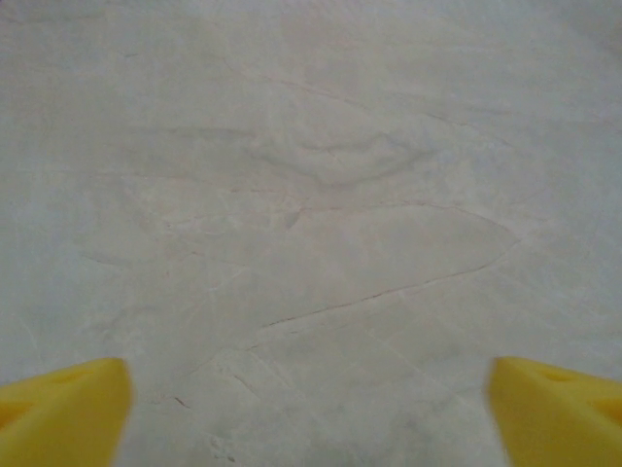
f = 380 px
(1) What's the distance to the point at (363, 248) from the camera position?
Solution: approx. 17.0 cm
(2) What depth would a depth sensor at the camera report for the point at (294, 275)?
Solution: approx. 16.4 cm
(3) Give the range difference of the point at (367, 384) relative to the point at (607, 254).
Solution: approx. -2.4 cm
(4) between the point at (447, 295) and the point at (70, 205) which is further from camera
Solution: the point at (70, 205)
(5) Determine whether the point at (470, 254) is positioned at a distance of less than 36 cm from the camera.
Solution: yes
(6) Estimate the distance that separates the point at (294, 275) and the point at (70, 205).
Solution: approx. 12.0 cm
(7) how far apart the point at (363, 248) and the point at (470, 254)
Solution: approx. 4.7 cm
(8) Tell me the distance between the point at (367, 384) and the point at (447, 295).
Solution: approx. 5.0 cm
